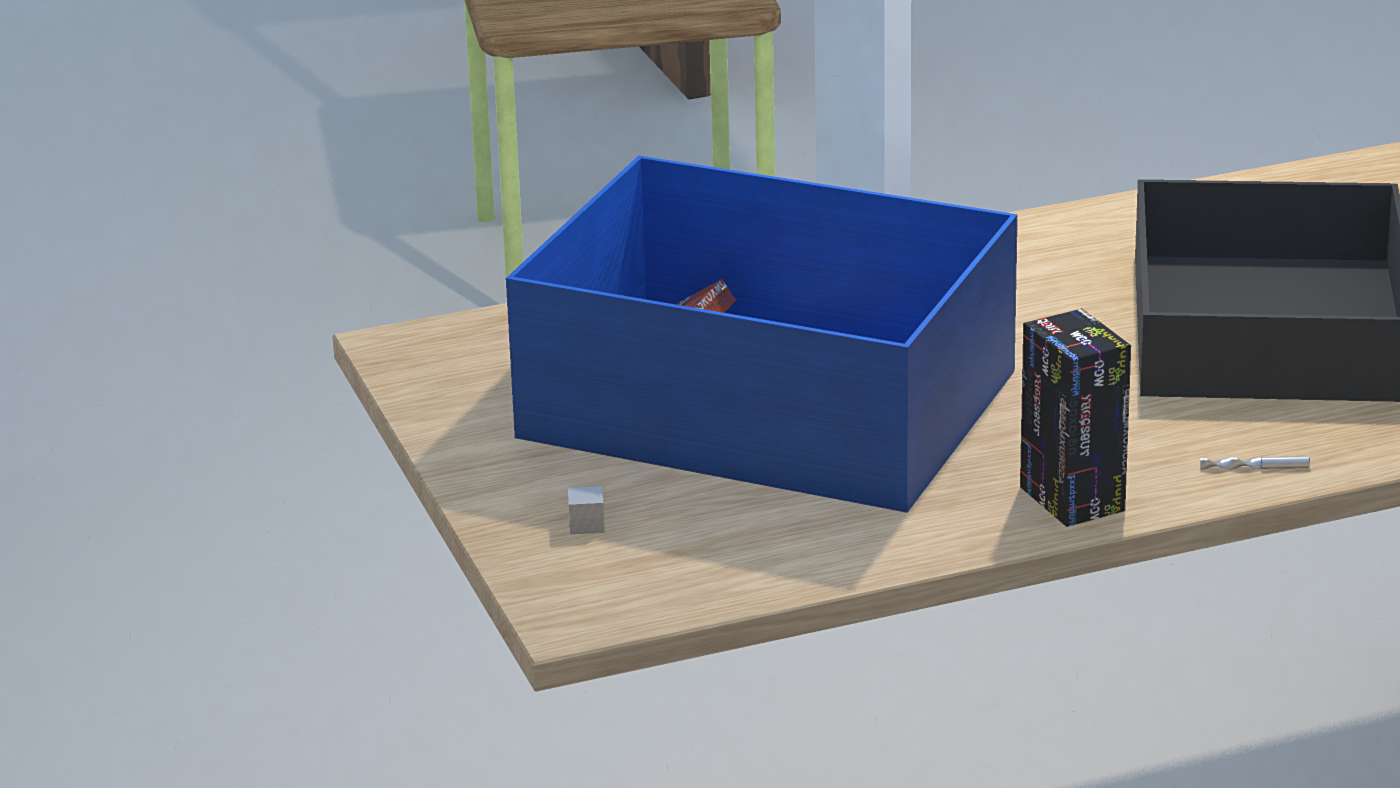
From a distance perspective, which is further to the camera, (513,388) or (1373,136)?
(1373,136)

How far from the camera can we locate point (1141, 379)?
3.39m

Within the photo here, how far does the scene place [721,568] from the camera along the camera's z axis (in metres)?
3.13

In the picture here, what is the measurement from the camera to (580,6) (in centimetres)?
511.1

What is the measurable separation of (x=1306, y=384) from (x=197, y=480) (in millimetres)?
1935

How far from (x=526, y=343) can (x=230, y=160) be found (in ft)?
8.47

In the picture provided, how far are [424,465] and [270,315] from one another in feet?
6.59

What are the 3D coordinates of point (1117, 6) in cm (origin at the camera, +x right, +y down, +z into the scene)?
(74.8, -69.4, 629.6)

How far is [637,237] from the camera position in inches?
139.42

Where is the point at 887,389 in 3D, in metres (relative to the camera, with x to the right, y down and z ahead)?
(0.169, -0.004, 3.163)

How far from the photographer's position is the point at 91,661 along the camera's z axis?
442.3 cm

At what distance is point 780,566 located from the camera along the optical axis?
313.4 cm

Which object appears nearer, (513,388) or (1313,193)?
(513,388)

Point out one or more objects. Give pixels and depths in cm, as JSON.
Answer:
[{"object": "box", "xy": [1074, 416], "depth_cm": 313.2}, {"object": "cube", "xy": [586, 510], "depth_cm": 318.3}]

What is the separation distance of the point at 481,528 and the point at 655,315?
0.827 feet

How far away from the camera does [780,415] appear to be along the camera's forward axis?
3223mm

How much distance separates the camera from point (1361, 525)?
4644 mm
